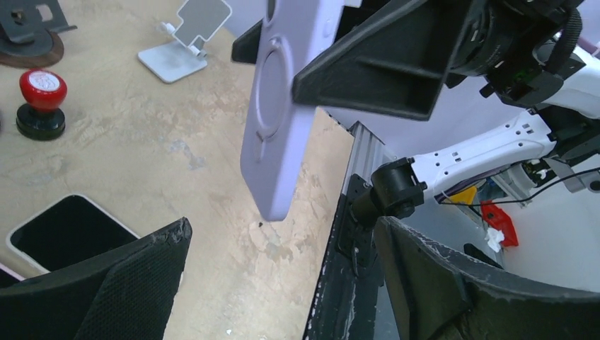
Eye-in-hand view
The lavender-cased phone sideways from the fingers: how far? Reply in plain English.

Estimate: 0.6 cm to the right.

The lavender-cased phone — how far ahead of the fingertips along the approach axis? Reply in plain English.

Close to 6.8 cm.

